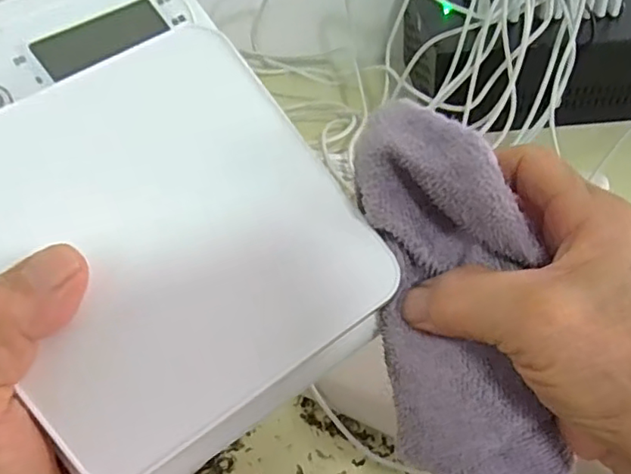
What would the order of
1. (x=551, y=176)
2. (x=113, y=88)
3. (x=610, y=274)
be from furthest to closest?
(x=113, y=88)
(x=551, y=176)
(x=610, y=274)

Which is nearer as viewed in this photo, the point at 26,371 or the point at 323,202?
the point at 26,371

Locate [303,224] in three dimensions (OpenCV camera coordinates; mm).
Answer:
(-3, -3, 220)

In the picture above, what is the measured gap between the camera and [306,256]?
21.6 cm

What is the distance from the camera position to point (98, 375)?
7.67 inches

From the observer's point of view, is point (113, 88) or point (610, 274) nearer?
point (610, 274)

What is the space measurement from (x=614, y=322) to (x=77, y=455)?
17.1 centimetres

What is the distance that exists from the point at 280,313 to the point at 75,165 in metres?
0.082

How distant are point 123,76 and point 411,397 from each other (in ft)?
0.494

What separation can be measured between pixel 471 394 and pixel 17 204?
163mm

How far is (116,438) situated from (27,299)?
0.048 meters

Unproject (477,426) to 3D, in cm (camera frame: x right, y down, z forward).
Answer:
(5.9, 6.9, 20.0)

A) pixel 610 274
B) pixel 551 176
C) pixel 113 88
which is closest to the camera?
pixel 610 274

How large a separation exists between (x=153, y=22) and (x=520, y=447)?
0.219 metres

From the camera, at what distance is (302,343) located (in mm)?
205

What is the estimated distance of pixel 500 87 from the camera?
0.469 meters

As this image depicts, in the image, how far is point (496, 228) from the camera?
7.89 inches

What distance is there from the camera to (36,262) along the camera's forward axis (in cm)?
19.7

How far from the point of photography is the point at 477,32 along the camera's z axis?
18.60 inches

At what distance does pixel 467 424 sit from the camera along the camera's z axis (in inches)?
7.92

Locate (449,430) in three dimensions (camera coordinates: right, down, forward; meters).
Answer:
(0.049, 0.071, 0.203)

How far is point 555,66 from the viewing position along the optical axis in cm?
46.3
